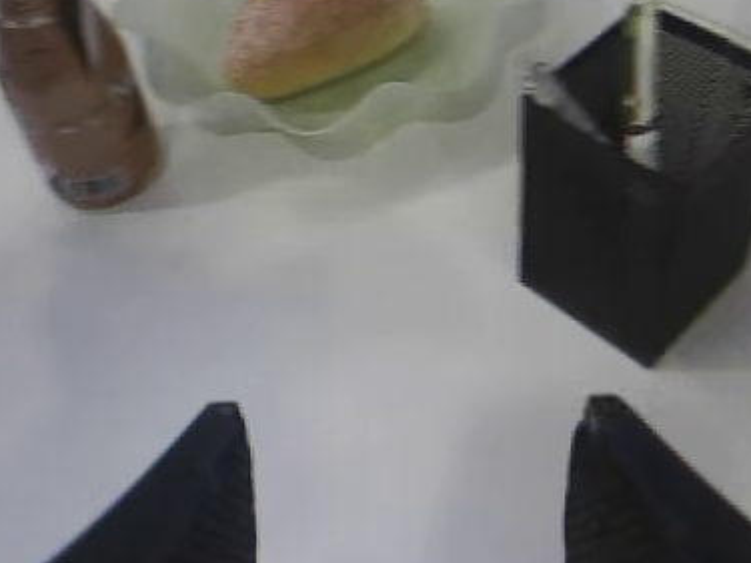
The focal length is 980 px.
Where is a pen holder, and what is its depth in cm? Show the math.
Position in the image: (629, 247)
Edges: (571, 315), (705, 28)
Size in the image = sqrt((705 - 571)^2 + (315 - 28)^2) = 317 px
Actual size ≈ 12.7 cm
Distance = focal length * actual size / size in the image = 980 * 12.7 / 317 = 39.3 cm
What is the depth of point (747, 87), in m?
0.36
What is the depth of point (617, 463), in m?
0.10
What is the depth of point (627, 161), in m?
0.33
